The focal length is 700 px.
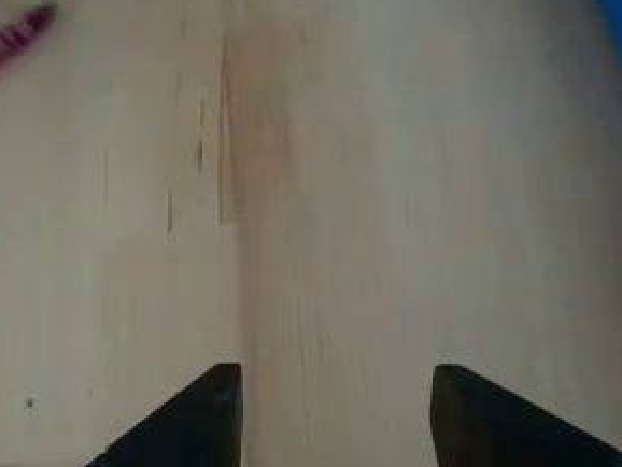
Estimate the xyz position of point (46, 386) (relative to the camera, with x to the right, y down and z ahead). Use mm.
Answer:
(-79, 45, 201)

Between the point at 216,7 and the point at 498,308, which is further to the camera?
the point at 216,7

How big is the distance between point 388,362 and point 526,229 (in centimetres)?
5.4

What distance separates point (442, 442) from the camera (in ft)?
0.33

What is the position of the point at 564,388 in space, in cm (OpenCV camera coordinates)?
(6.5, 4.0, 17.7)

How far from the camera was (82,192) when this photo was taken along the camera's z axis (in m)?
0.23

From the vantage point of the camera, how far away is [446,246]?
0.20 meters

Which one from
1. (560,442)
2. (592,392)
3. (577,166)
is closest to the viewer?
(560,442)

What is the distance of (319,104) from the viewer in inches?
8.85

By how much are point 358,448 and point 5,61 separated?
0.620 ft

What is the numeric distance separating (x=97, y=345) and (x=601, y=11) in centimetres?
18.4

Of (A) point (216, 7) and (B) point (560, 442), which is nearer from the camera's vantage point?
(B) point (560, 442)

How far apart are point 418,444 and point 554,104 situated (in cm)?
10.7

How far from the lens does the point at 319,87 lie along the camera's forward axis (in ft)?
0.75

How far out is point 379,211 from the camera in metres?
0.21

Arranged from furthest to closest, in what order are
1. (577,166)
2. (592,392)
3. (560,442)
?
(577,166)
(592,392)
(560,442)

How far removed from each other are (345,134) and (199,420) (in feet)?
0.49

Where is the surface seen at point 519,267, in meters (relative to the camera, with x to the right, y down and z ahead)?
(0.057, 0.010, 0.192)

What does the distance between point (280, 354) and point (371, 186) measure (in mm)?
57

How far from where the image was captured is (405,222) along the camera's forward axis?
8.01 inches

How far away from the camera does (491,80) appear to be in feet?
0.71

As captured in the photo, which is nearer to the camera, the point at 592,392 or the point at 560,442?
the point at 560,442

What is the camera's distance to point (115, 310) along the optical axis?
0.21 metres
